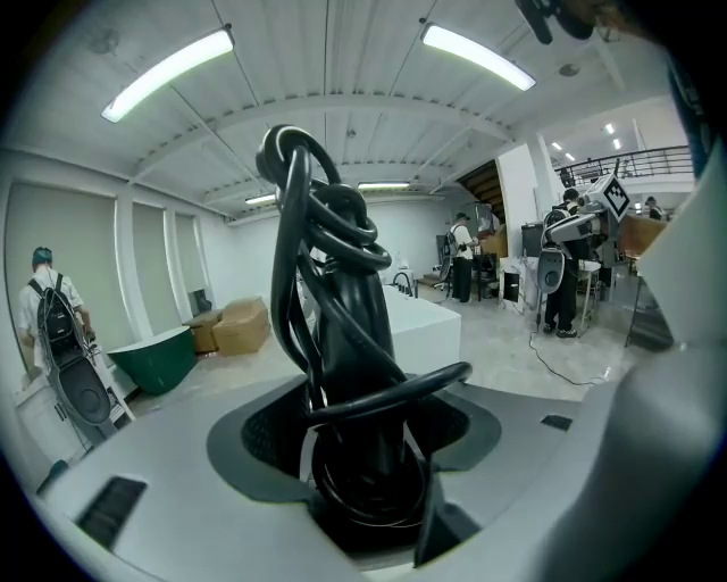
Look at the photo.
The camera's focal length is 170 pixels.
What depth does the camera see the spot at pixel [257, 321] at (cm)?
232.8 cm

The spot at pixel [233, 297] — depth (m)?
3.900 m

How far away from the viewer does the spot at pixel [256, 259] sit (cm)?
440.8 cm

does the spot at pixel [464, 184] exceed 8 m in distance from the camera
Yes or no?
no

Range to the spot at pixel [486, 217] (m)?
3.461 m

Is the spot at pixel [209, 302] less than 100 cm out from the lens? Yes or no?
no

